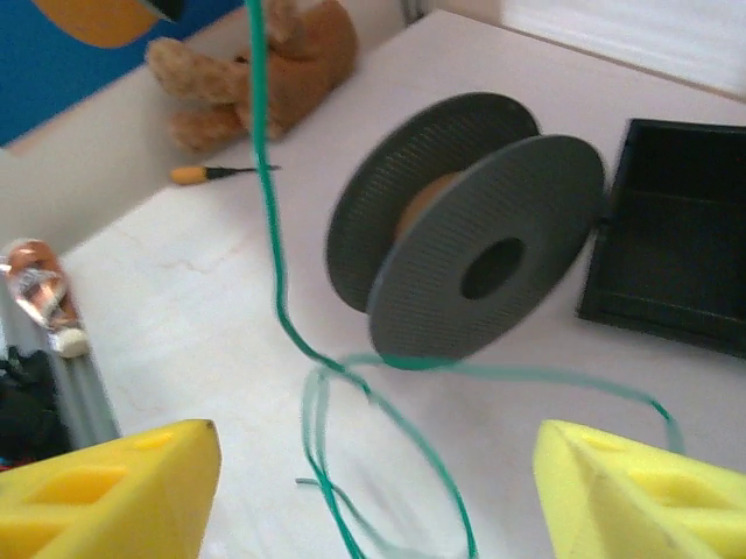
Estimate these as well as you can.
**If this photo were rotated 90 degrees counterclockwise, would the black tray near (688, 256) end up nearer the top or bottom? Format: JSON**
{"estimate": "top"}

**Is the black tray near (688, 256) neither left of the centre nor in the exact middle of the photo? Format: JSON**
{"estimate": "yes"}

